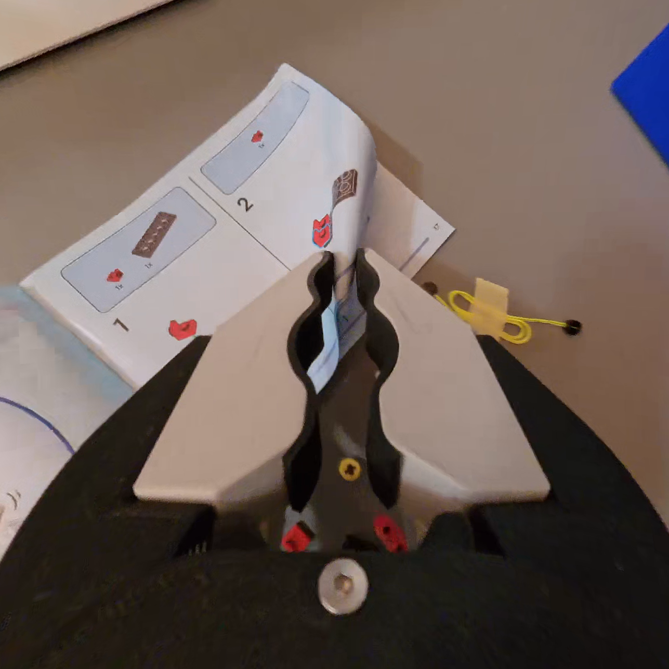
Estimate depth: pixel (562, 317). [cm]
18.5 cm
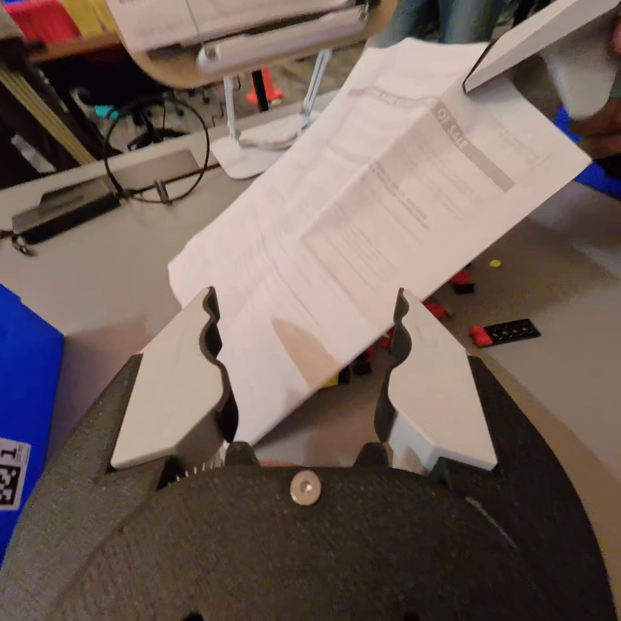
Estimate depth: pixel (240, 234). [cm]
22.0 cm
